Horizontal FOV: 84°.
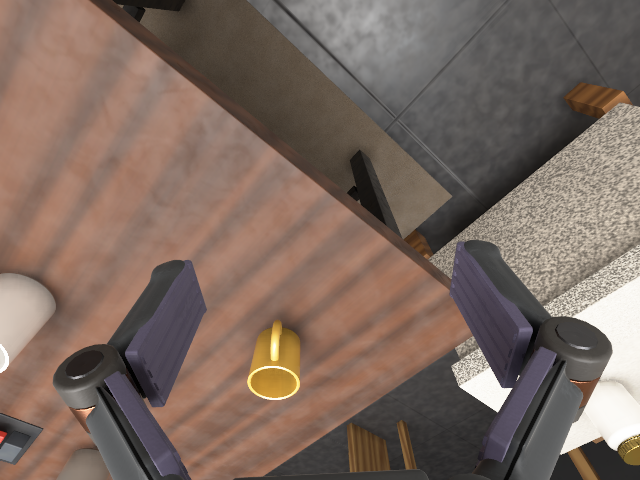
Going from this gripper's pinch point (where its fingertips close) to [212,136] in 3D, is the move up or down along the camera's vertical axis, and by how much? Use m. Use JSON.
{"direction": "up", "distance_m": 0.125}

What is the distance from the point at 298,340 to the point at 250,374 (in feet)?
0.288

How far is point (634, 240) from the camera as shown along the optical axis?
719mm

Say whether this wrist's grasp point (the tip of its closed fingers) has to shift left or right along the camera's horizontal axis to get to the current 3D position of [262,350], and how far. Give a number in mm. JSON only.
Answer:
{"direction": "left", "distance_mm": 81}

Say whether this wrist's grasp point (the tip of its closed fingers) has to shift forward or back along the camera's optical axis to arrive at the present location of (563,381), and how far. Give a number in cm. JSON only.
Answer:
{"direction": "back", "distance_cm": 5.4}

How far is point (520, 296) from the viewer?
9.9 cm

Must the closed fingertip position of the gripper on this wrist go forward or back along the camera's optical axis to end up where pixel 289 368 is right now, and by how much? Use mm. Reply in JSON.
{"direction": "forward", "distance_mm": 326}

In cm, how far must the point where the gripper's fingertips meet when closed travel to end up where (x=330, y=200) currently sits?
28.9

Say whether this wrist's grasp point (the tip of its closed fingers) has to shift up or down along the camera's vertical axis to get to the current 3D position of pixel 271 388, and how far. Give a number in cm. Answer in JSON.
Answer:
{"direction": "down", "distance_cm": 19.7}

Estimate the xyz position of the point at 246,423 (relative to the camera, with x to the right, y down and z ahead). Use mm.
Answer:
(-134, 335, 646)

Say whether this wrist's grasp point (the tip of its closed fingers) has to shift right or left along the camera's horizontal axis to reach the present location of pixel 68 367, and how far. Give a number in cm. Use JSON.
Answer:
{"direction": "left", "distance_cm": 6.5}

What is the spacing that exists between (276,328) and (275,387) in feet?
0.334

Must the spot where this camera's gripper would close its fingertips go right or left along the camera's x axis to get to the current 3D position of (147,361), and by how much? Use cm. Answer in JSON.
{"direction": "left", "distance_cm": 4.9}

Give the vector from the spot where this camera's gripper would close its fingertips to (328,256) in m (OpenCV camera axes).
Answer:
(0.009, 0.008, 0.324)

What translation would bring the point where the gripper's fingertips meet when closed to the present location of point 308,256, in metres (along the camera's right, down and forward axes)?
(-0.017, 0.008, 0.323)

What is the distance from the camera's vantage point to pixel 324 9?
3.253 feet

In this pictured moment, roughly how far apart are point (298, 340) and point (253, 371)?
8.5 centimetres

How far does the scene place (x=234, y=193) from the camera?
41.3 centimetres

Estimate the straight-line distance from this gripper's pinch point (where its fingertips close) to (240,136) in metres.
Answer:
0.287

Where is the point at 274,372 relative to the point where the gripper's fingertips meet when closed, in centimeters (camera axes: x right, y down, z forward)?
(-6.9, 18.3, 38.8)
